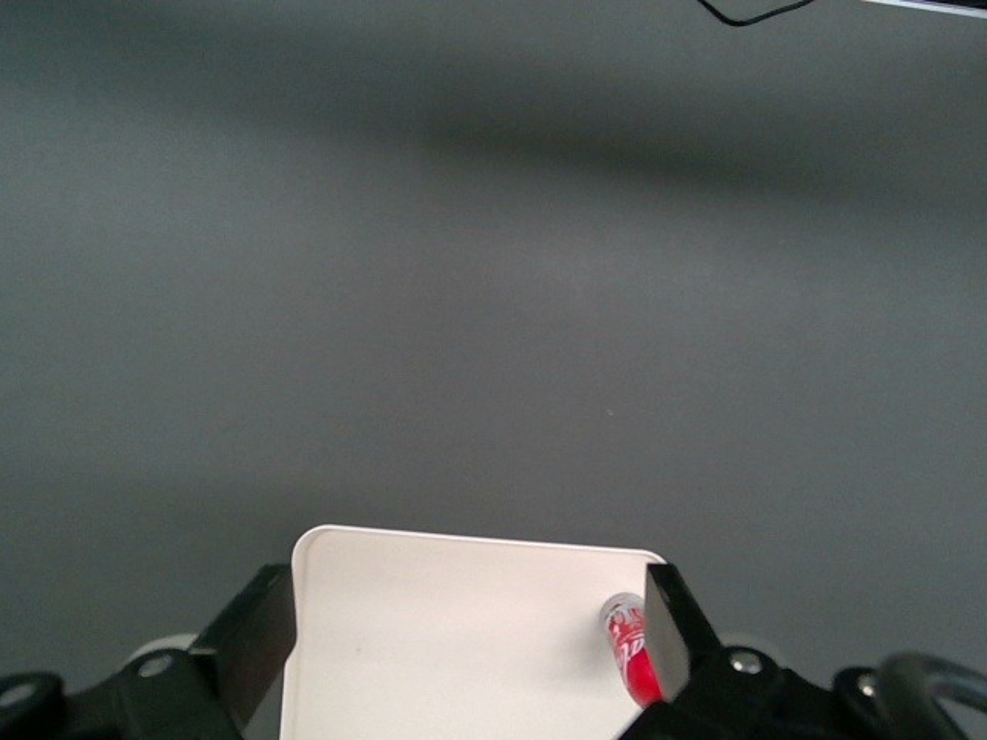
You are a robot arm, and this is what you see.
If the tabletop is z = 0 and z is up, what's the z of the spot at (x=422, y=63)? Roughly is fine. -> 0 cm
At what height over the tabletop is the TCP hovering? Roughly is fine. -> 43 cm
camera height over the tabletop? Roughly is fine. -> 58 cm
